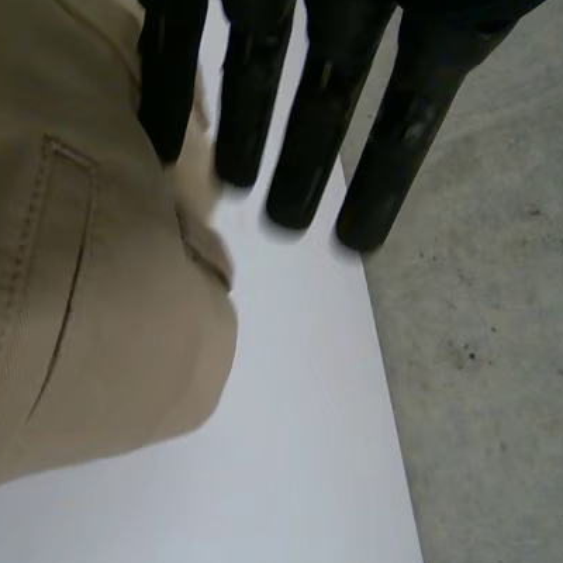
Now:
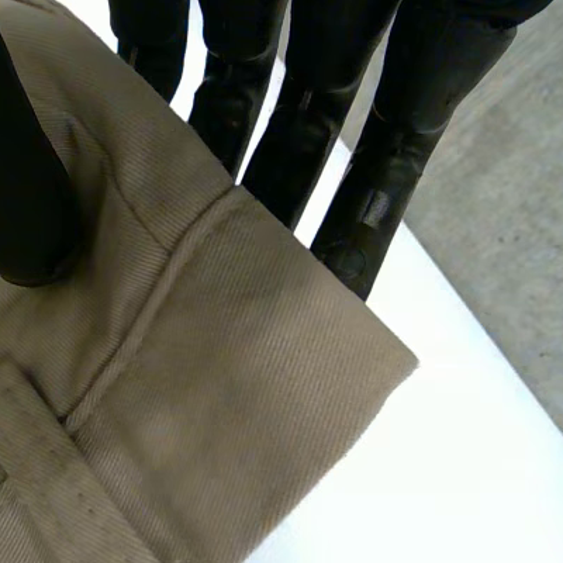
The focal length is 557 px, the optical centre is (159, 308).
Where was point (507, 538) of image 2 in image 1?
[309, 470]
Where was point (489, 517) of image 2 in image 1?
[302, 449]
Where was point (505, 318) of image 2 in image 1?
[396, 323]
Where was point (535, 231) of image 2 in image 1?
[451, 257]
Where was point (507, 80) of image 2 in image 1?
[487, 118]
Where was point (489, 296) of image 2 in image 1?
[391, 299]
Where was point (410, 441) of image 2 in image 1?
[266, 363]
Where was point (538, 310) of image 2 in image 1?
[424, 325]
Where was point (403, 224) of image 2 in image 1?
hidden
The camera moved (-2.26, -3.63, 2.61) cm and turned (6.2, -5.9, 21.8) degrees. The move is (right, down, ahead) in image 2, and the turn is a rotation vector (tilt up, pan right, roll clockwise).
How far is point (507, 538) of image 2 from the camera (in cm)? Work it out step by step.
In image 1: (309, 470)
Lens distortion: small
With the camera's turn undone = (309, 470) rotated by (-6.2, 5.9, -21.8) degrees = (443, 459)
Disparity in y = 459 − 538 = -79 px
Pixels from centre = 459 − 308 = 151 px
Depth = (focal length × move down − pixels from centre × move ahead) ÷ disparity = (557 × (-3.63) − 151 × 2.61) ÷ (-79) = (-2021.91 − 394.11) ÷ (-79) = -2416.02 ÷ (-79) = 30.6 cm
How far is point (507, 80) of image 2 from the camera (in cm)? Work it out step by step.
In image 1: (487, 118)
Lens distortion: small
With the camera's turn undone = (487, 118) rotated by (-6.2, 5.9, -21.8) degrees = (464, 53)
Disparity in x = 464 − 507 = -43 px
Pixels from centre = 464 − 159 = 305 px
Depth = (focal length × move right − pixels from centre × move ahead) ÷ disparity = (557 × (-2.26) − 305 × 2.61) ÷ (-43) = (-1258.82 − 796.05) ÷ (-43) = -2054.87 ÷ (-43) = 47.8 cm
